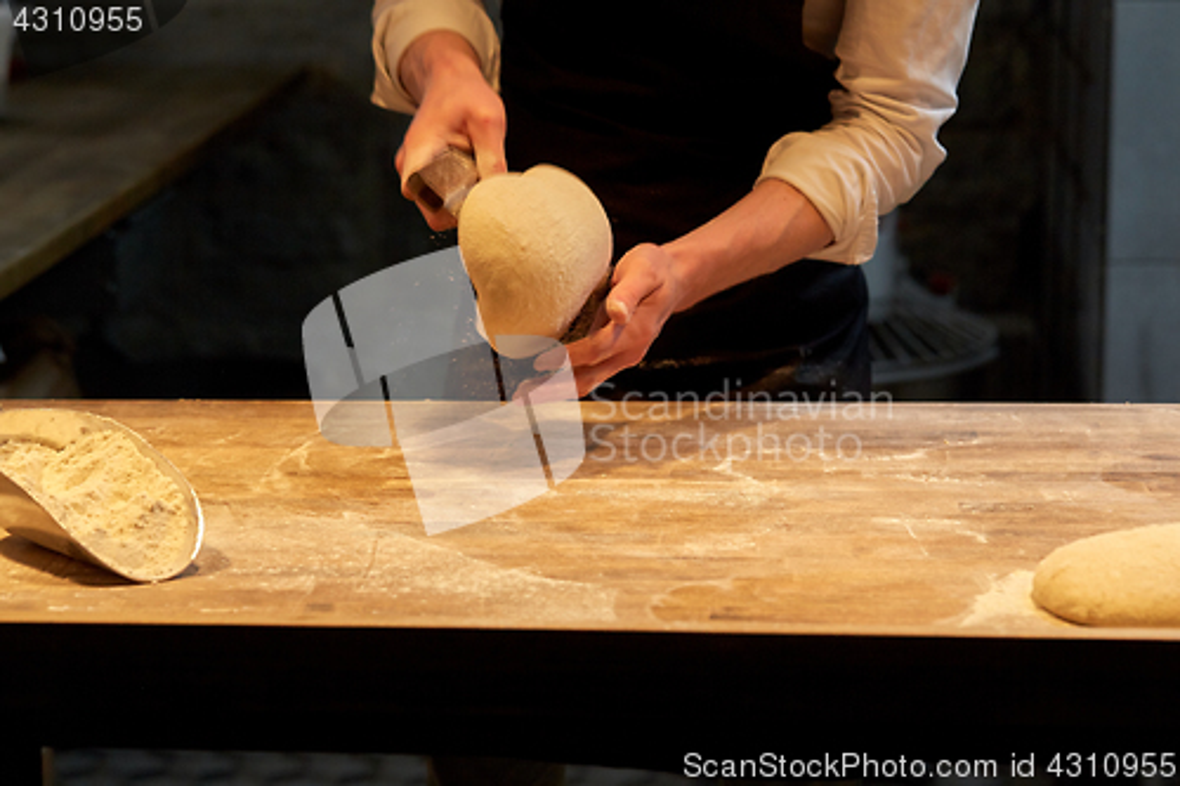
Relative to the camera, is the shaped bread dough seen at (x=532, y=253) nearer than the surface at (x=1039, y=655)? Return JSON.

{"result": false}

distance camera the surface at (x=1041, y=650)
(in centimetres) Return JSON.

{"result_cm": 110.9}

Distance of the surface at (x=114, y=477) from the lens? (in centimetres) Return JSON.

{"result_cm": 126.6}

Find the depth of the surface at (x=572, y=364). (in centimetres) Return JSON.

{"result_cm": 144.1}

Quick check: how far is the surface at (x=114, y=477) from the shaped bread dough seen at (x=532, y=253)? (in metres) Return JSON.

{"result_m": 0.402}

